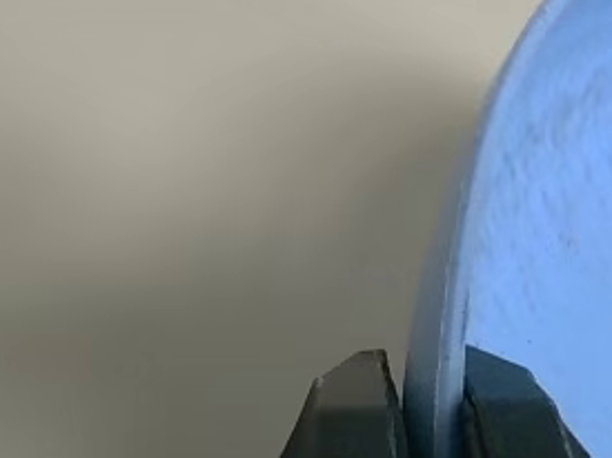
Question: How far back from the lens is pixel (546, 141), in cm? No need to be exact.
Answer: 13 cm

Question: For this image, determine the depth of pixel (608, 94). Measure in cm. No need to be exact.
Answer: 15 cm

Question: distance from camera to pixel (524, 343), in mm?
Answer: 119 mm

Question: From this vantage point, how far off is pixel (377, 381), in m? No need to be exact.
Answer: 0.08 m

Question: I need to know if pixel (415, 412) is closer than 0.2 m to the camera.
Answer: yep

